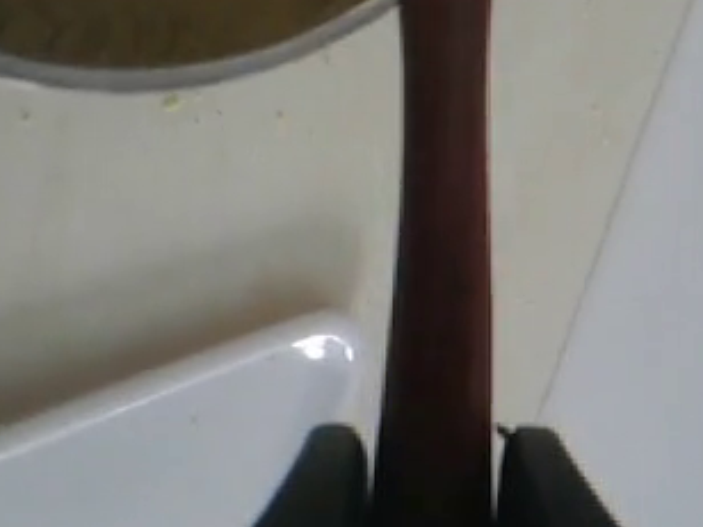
### Can you estimate how far point (x=259, y=322) is from point (x=370, y=368), in centimetres?
6.7

### I'd like the distance from the camera to point (x=491, y=461). Report lengths in centimetres.
10.6

### Which is the far one, point (x=149, y=201) or point (x=637, y=295)?
point (x=637, y=295)

